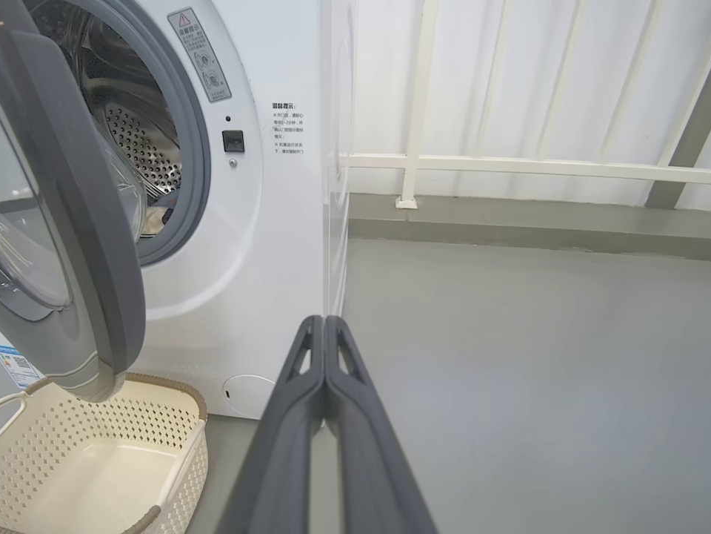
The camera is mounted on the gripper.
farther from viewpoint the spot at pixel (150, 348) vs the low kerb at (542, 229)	low kerb at (542, 229)
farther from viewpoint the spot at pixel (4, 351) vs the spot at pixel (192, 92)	spot at pixel (4, 351)
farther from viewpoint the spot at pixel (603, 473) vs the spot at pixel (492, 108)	spot at pixel (492, 108)
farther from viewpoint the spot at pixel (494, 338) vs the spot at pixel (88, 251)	spot at pixel (494, 338)
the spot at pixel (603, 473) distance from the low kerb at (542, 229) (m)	0.719
